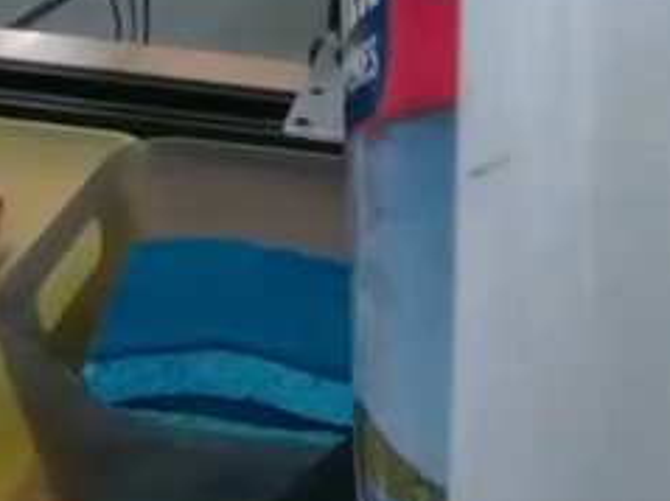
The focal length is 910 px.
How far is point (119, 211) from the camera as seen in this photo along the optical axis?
13.48 inches

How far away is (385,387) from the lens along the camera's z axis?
6.4cm

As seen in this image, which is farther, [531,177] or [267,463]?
[267,463]

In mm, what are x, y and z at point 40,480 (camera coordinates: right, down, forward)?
(-96, 76, 303)

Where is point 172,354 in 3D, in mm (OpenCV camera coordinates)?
(-45, 30, 259)

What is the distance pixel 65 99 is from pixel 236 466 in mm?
368

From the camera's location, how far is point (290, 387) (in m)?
0.255

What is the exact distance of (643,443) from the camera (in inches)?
2.11

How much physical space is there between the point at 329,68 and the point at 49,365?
402 millimetres

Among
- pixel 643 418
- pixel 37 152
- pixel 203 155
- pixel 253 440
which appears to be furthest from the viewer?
pixel 37 152

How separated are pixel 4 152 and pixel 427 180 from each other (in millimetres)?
375

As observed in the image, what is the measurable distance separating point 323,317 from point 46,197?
0.614 feet

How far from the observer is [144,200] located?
0.353m

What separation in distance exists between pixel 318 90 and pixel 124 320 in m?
0.338

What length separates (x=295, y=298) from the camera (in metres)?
0.279

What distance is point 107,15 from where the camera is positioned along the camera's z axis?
3.478 meters

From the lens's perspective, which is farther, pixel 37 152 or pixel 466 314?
pixel 37 152

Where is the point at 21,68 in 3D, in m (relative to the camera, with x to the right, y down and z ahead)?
(-0.194, -0.113, 0.587)

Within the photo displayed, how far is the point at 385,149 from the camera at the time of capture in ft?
0.211

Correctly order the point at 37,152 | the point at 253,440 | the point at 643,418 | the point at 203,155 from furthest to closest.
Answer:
1. the point at 37,152
2. the point at 203,155
3. the point at 253,440
4. the point at 643,418

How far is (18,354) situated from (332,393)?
8.6 centimetres

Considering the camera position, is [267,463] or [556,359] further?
[267,463]

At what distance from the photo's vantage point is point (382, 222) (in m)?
0.065
